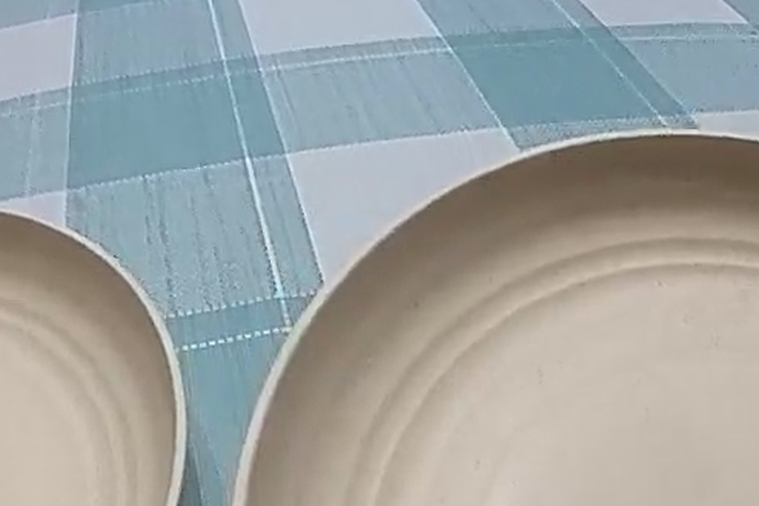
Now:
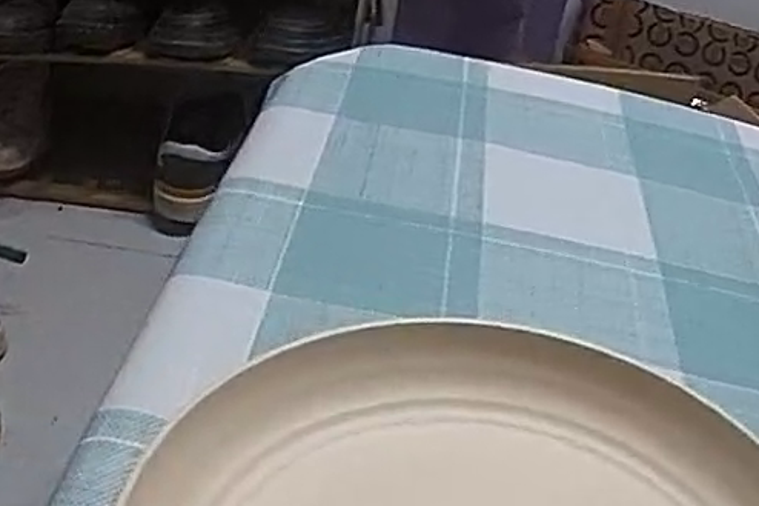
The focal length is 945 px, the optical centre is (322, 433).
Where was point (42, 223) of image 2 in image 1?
out of view
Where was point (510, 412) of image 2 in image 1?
out of view
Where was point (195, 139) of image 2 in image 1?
out of view
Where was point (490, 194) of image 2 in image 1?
out of view
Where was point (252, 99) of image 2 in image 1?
out of view
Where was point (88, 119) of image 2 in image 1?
out of view
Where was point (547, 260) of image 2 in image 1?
out of view
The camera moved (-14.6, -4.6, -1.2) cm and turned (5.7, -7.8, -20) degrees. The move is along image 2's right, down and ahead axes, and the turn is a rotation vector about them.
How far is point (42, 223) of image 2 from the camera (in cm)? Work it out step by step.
Match in image 1: out of view, so can't triangulate
Depth by eye ~ 113.2 cm
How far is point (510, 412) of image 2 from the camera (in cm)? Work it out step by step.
Match in image 1: out of view, so can't triangulate
Depth by eye ~ 28.3 cm
